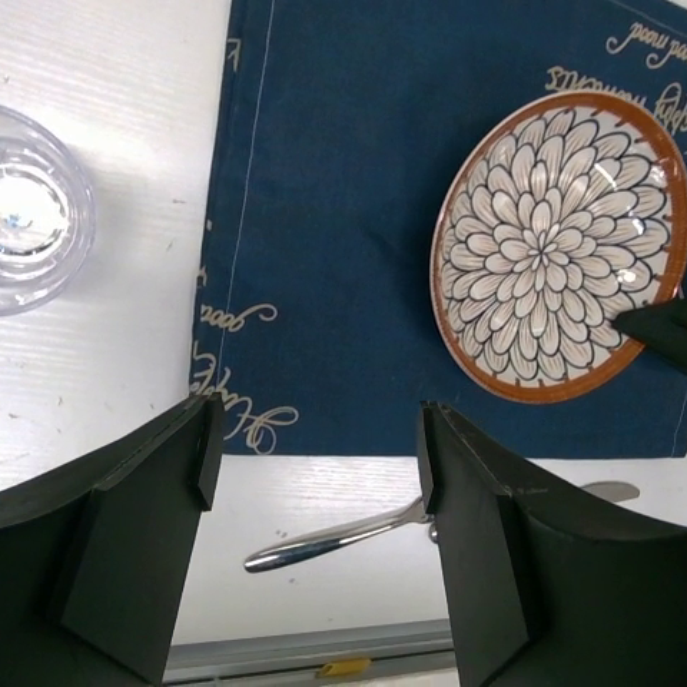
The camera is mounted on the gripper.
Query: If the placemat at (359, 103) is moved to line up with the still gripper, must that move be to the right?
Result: No.
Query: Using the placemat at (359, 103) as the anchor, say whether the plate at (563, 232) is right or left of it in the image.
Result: Right.
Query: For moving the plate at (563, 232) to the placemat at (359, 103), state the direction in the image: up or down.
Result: Up.
